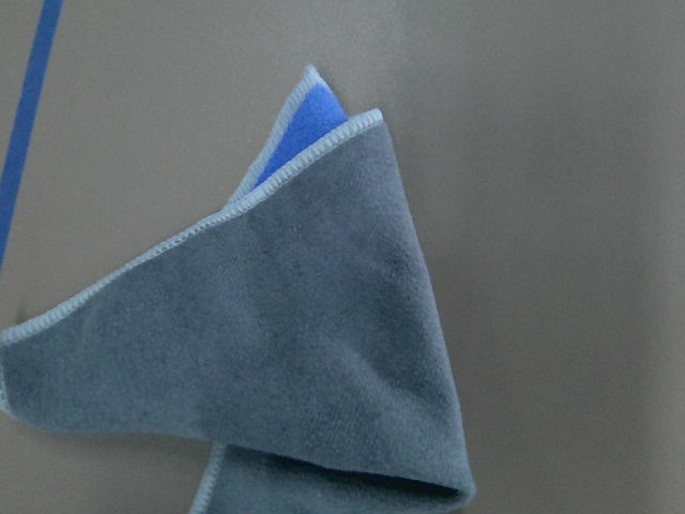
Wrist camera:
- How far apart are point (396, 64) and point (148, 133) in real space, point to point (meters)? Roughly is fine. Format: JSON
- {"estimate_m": 0.12}
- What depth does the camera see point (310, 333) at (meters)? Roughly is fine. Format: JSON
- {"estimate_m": 0.19}
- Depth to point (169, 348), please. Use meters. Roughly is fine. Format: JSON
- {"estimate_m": 0.20}
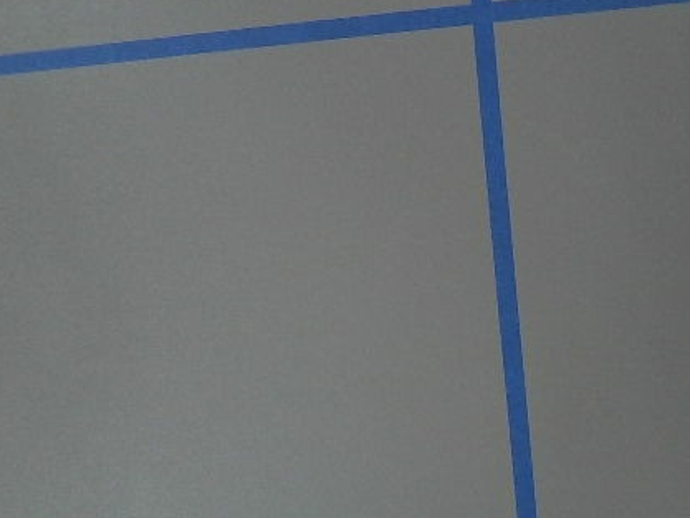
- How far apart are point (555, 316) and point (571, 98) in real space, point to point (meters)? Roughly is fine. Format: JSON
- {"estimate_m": 0.11}
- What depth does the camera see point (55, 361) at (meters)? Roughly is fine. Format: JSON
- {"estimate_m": 0.42}
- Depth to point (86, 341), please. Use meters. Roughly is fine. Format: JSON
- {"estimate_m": 0.41}
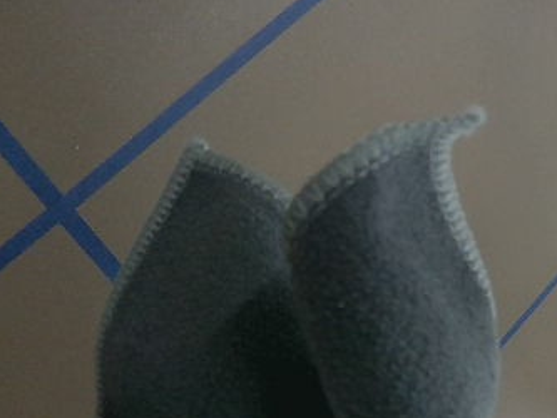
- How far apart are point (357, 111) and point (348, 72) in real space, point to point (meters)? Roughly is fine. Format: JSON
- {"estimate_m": 0.03}
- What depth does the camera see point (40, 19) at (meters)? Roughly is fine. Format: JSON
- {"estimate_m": 0.38}
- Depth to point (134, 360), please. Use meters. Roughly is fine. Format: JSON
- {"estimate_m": 0.19}
